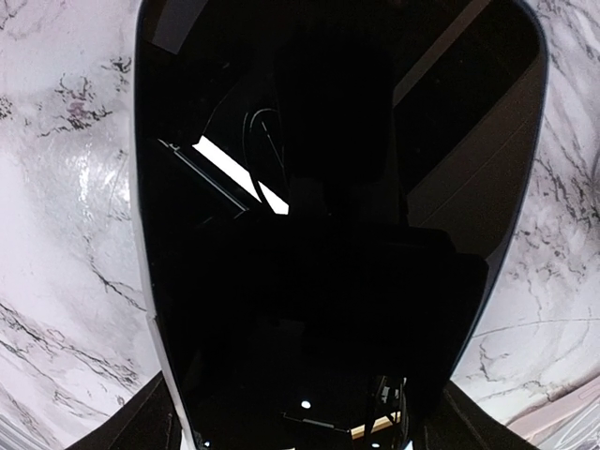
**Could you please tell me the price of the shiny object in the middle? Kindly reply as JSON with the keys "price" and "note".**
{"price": null, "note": "The price can't be told from the photo."}

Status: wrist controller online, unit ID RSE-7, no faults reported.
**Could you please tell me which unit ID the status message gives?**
The unit ID given is RSE-7.

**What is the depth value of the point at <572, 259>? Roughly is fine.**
The camera is 8 centimetres from the point at <572, 259>.

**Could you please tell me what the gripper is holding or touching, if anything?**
The gripper's dark fingers reach in at the lower edge beside a glossy black panel, but it isn't clear whether they are touching it.

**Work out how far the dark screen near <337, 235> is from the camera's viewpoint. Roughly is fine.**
The depth is 7 centimetres.

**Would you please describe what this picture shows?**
A large, glossy black panel with reflections on it is seen close up over a white marble-patterned surface with dark veins, with dark gripper parts at the lower edge.

